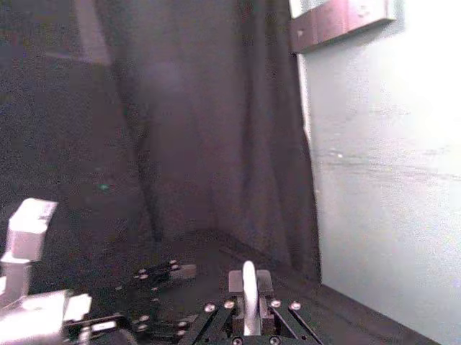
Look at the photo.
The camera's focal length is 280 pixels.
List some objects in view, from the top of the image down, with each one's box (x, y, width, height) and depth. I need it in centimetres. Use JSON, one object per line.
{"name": "black curtain", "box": [97, 0, 223, 280], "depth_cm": 77.8}
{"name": "black curtain", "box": [0, 0, 153, 293], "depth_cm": 66.2}

